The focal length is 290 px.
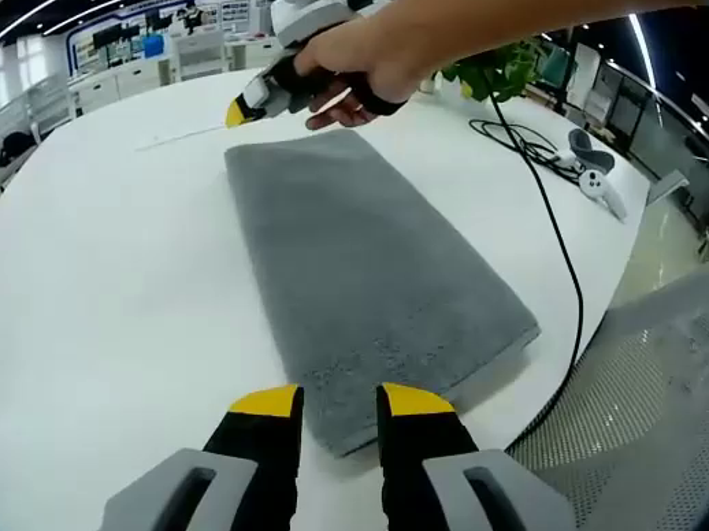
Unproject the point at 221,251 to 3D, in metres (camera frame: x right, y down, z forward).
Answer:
(-0.123, -0.012, 0.248)

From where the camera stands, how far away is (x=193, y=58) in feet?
5.867

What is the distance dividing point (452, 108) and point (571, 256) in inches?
21.94

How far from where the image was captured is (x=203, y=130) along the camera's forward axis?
43.3 centimetres

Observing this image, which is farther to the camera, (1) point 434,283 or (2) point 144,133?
(2) point 144,133

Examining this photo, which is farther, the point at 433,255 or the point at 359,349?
the point at 433,255

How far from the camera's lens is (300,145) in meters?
0.351

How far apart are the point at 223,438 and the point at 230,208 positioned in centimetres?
26.4

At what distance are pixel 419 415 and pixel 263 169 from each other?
0.996 ft

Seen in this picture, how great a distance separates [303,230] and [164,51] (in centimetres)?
334.4

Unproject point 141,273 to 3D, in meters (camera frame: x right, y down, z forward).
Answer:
(-0.197, 0.009, 0.216)

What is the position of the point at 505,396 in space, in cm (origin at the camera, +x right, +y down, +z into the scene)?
(11.3, 9.9, 18.1)

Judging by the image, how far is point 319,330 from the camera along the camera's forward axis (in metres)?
0.187

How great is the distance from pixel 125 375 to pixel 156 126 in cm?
53.9

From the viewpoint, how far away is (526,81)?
0.509 metres

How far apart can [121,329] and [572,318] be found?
42.2cm

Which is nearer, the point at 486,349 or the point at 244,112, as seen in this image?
the point at 486,349

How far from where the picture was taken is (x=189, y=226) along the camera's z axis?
26.4 centimetres

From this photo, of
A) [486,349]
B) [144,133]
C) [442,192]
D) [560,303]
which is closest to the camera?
[486,349]

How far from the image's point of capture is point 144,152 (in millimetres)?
374

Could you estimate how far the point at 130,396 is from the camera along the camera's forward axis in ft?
0.473

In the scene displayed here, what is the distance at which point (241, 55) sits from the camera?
6.555 feet

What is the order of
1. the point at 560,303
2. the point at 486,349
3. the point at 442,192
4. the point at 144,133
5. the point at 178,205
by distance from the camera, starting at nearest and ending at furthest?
the point at 486,349 < the point at 560,303 < the point at 178,205 < the point at 442,192 < the point at 144,133
